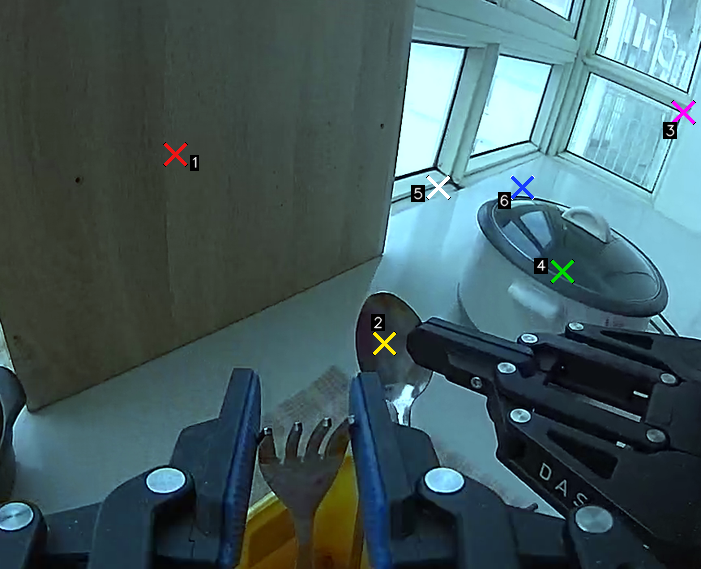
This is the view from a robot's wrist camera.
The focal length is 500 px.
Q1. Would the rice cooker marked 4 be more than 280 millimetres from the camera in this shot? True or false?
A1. true

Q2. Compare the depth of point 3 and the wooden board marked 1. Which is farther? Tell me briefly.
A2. That would be point 3.

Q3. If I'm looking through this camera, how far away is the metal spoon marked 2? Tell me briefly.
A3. 216 millimetres, roughly.

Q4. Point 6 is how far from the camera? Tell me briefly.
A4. 1240 millimetres from the camera.

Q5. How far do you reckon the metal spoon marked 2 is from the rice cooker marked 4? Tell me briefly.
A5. I get 391 millimetres.

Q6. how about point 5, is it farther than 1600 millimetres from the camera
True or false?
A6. false

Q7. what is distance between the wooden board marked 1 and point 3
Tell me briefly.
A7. Roughly 1595 millimetres in a straight line.

